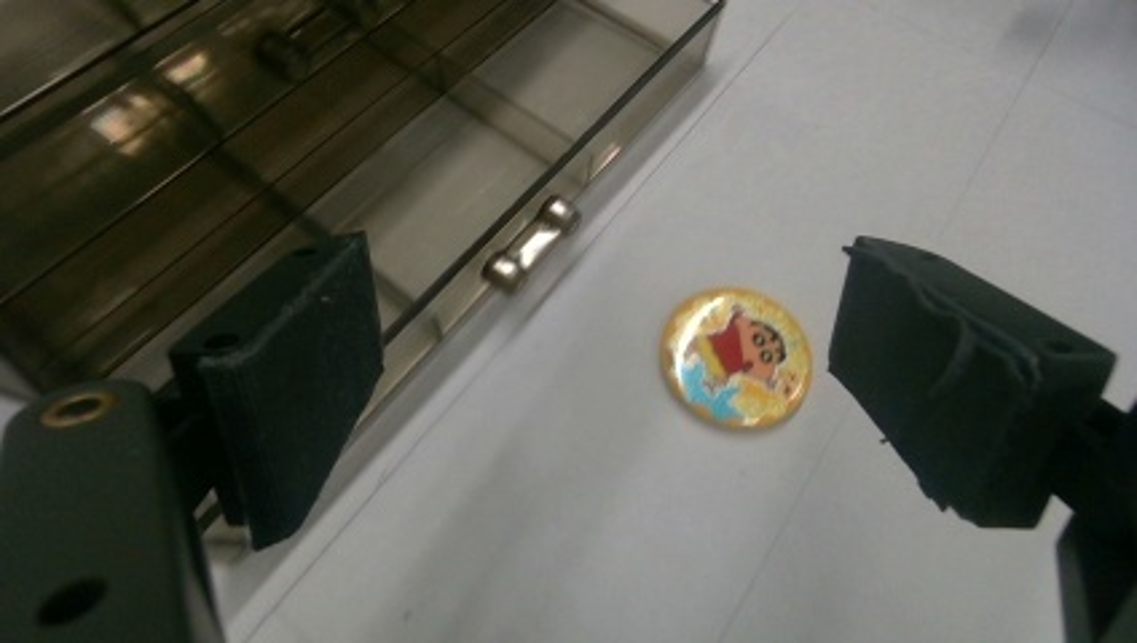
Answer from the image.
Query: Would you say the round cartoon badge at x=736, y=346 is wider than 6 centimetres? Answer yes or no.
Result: no
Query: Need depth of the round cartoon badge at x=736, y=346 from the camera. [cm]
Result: It's about 16.7 centimetres away.
